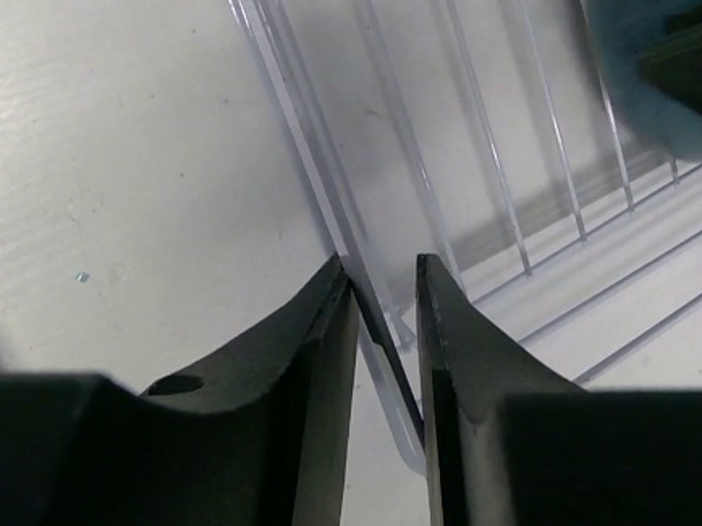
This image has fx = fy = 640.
Operator: Is the dish rack @ 432,39 less than 5.9 cm from where the fingers end? Return a boolean.
Robot: False
